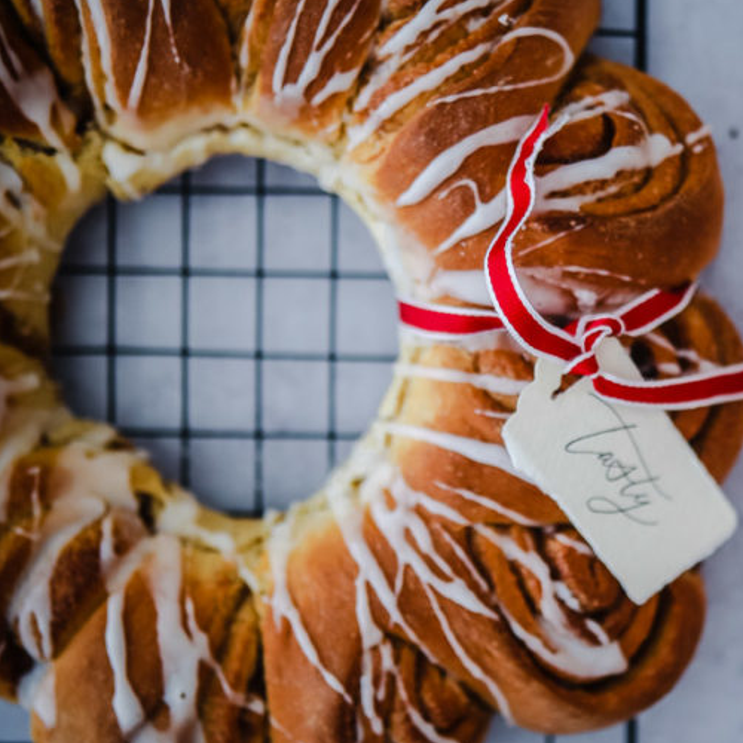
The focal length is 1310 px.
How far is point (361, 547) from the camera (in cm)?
33.8
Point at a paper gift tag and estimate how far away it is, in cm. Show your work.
Pixel: (620, 474)
Edge pixels: (535, 373), (696, 562)
Span in the image = sqrt((696 - 535)**2 + (562 - 373)**2) = 248 px
Actual span ~ 6.0 cm
Depth = focal length * actual span / span in the image = 1310 * 6.0 / 248 = 31.7 cm
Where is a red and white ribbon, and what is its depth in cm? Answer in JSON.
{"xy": [610, 321], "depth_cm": 32.3}
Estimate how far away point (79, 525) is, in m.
0.341
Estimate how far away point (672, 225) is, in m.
0.333
